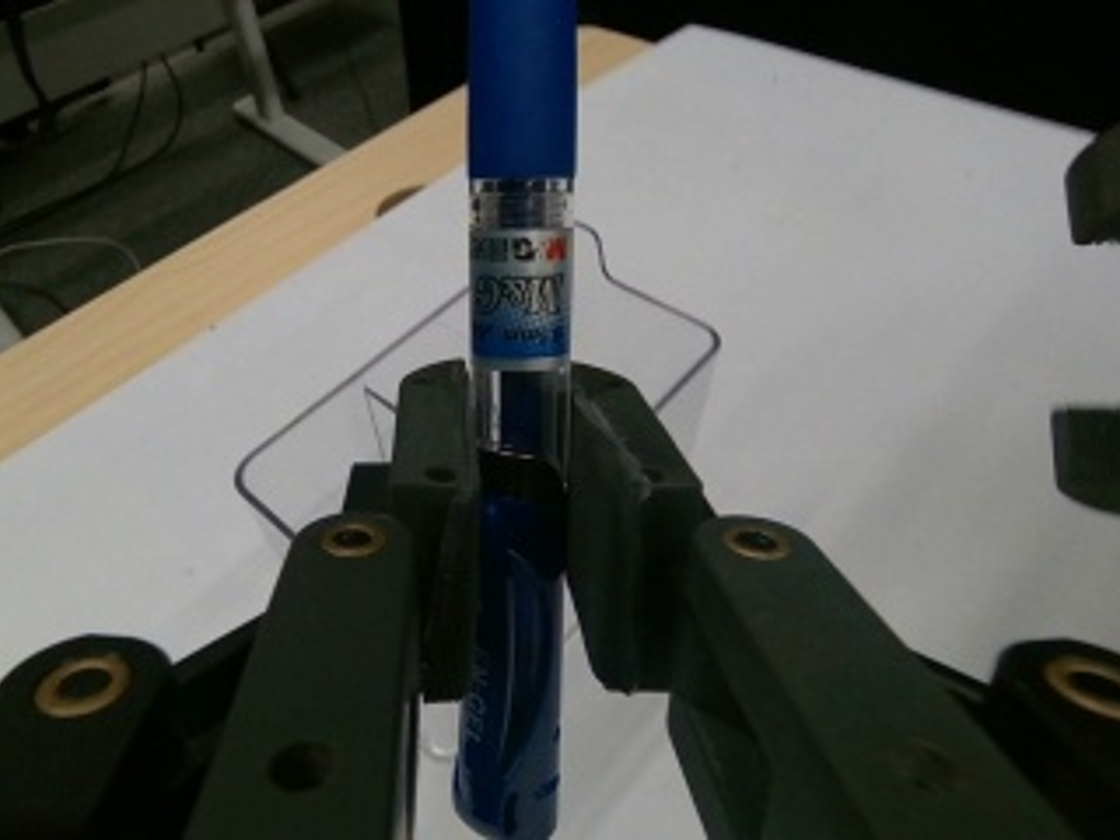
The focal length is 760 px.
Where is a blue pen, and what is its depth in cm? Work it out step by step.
Position in the image: (491, 771)
Edges: (477, 417), (564, 418)
Size in pixels = √((564 - 477)² + (418 - 417)²) = 87 px
Physical size ≈ 1.1 cm
Depth = focal length · physical size / size in pixels = 760 · 1.1 / 87 = 9.6 cm
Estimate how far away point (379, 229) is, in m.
0.40
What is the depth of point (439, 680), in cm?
8.0
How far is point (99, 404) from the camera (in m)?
0.34
